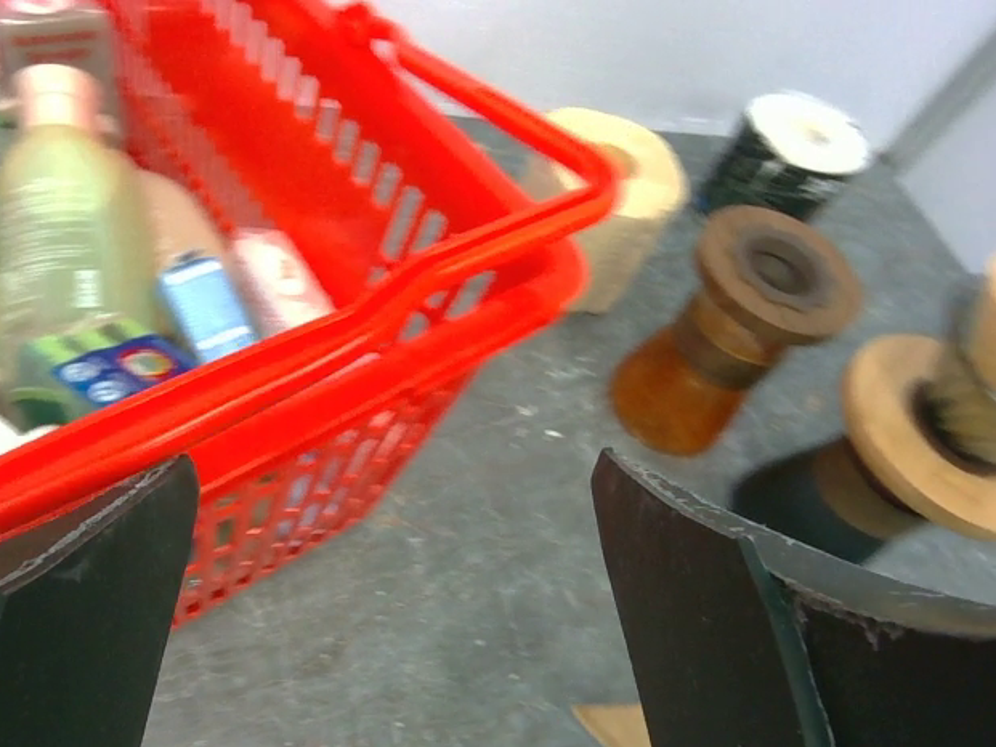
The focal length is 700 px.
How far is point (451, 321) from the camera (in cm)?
21.0
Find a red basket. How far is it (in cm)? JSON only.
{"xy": [281, 116], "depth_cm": 35.8}
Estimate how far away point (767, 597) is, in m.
0.079
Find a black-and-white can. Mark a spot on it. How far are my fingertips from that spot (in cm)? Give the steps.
Where the fingertips would meet: at (395, 473), depth: about 14.9 cm
Black-and-white can: at (796, 153), depth: about 55.2 cm
Forward = object depth - fingertip depth = 55.2 - 14.9 = 40.3 cm
Right of the fingertips: about 31.7 cm
Down from the fingertips: about -20.6 cm
Straight-line distance = sqrt(forward^2 + right^2 + down^2) = sqrt(40.3^2 + 31.7^2 + (-20.6)^2) = 55.3 cm
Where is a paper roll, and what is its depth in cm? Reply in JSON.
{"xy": [616, 241], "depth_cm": 47.7}
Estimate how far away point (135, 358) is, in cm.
32.1
